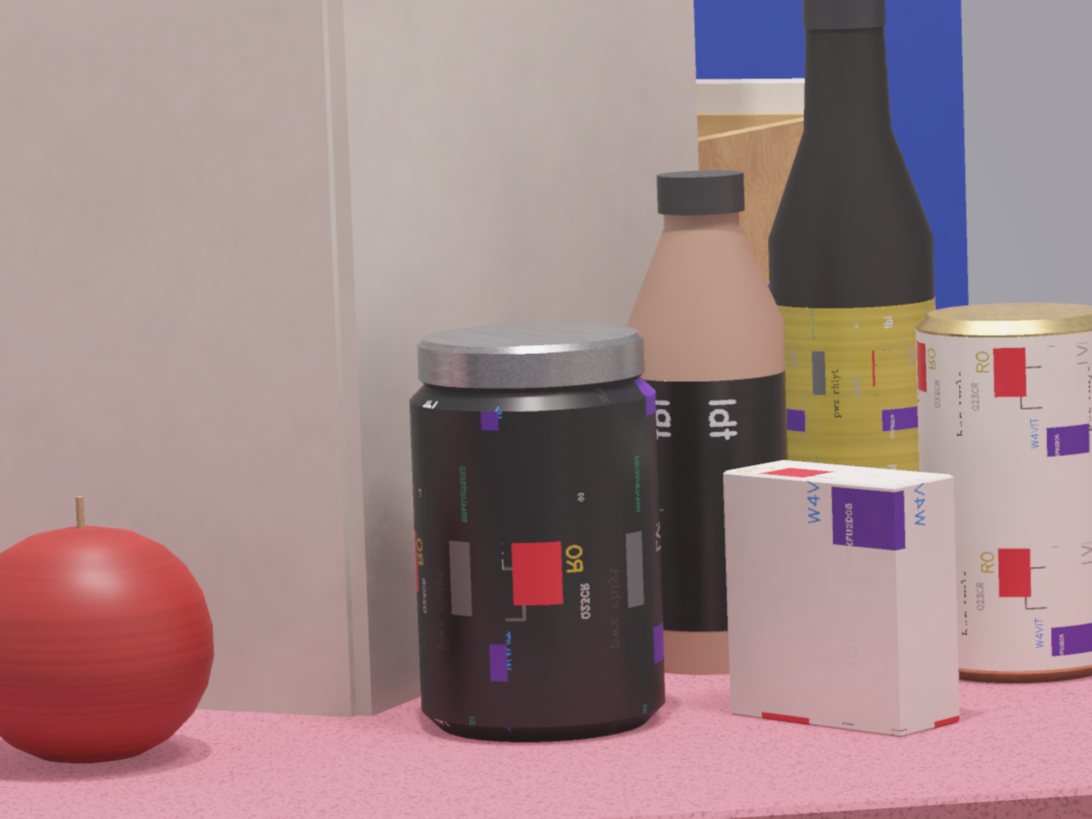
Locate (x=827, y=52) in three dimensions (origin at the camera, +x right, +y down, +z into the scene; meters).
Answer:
(0.101, -0.128, 1.753)

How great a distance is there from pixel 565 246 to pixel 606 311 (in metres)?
0.043

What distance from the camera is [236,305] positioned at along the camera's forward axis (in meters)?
1.618

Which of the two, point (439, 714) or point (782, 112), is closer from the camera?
point (439, 714)

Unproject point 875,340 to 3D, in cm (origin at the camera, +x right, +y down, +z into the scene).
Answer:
(11.8, -2.5, 174.9)

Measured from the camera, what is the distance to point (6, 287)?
65.15 inches

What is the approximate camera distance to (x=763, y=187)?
6.453ft

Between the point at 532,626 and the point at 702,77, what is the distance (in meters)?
2.238

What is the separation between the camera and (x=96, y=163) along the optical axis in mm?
1634

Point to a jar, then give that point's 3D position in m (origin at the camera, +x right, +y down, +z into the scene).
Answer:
(537, 532), at (-0.003, 0.039, 1.550)

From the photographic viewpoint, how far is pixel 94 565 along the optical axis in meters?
1.527

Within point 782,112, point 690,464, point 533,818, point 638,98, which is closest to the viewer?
point 533,818

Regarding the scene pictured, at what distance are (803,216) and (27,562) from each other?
35.7 cm

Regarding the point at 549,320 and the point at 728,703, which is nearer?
the point at 728,703

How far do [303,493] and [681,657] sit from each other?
5.95 inches

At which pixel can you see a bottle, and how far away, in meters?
[706,397], 1.662 meters

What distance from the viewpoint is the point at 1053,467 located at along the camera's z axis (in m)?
1.625

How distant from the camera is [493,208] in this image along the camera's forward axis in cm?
169.6

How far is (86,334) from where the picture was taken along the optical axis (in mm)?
1644
